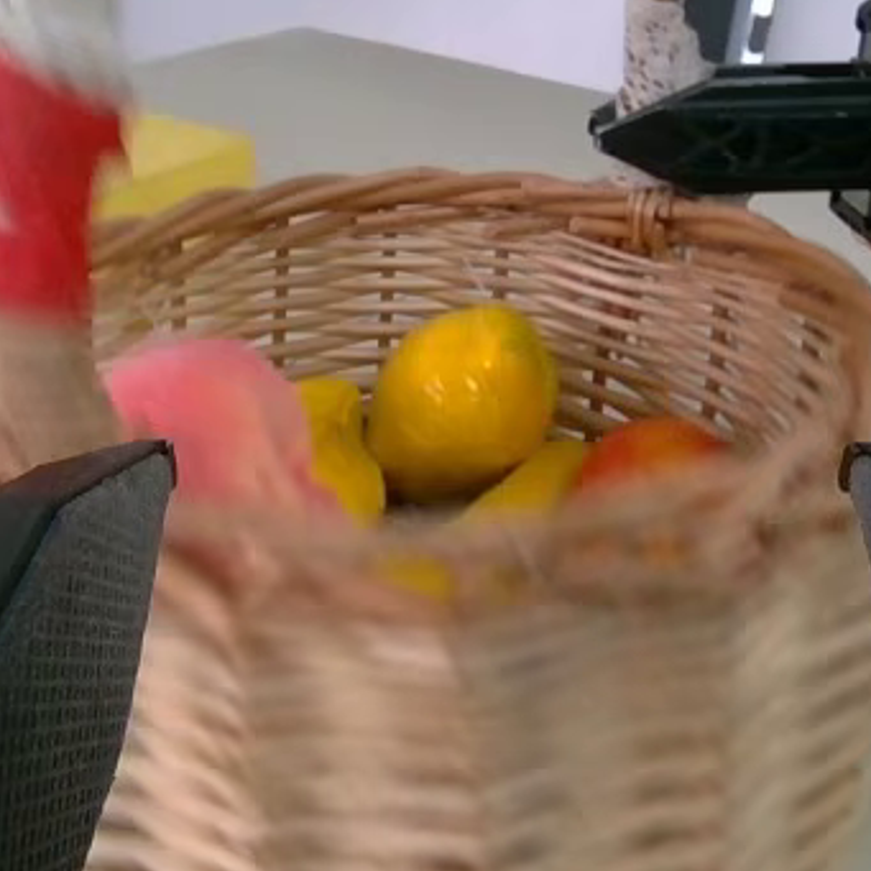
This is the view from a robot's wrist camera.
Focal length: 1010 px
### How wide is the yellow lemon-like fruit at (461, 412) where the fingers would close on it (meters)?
0.056

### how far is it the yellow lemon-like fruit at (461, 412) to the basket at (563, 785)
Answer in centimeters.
13.6

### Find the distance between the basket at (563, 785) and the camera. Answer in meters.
0.147

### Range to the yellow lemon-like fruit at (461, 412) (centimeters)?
27.1

